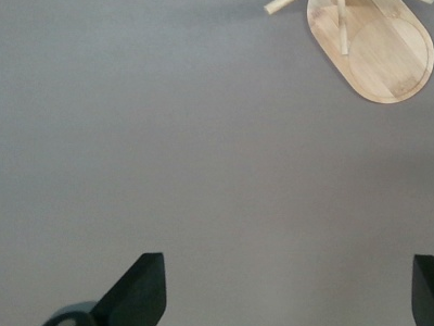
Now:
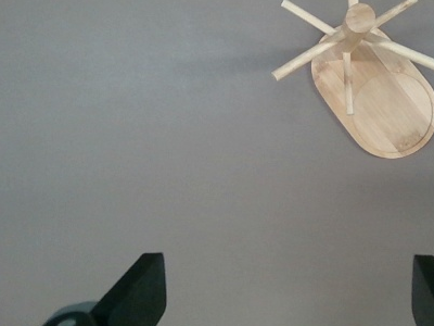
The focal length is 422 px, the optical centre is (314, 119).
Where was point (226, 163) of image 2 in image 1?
[224, 111]
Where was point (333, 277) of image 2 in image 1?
[331, 220]
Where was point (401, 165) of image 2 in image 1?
[397, 113]
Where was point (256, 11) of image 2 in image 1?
out of view
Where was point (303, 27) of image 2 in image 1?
out of view
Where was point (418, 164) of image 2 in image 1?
[413, 109]
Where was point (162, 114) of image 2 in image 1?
[160, 63]
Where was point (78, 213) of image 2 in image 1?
[82, 162]
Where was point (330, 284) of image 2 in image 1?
[328, 226]
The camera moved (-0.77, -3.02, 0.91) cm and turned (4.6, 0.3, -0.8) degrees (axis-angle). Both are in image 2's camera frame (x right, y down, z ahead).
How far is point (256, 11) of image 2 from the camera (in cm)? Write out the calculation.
Same point in image 1: out of view, so can't triangulate
Depth ~ 62.7 cm
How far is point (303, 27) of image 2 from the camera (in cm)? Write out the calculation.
Same point in image 1: out of view, so can't triangulate
Depth ~ 62.8 cm
